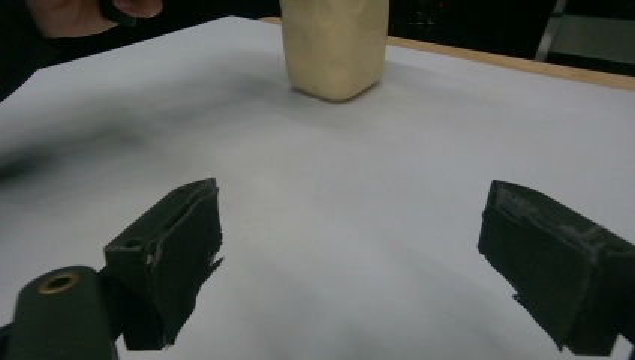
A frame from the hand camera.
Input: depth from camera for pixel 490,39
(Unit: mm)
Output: ~1488 mm
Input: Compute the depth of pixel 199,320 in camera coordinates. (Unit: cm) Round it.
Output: ~16 cm
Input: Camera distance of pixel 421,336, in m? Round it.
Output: ~0.14 m
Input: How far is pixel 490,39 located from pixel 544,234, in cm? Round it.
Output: ~173 cm
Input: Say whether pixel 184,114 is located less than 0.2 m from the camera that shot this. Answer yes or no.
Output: No
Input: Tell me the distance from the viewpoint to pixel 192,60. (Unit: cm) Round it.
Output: ~44 cm
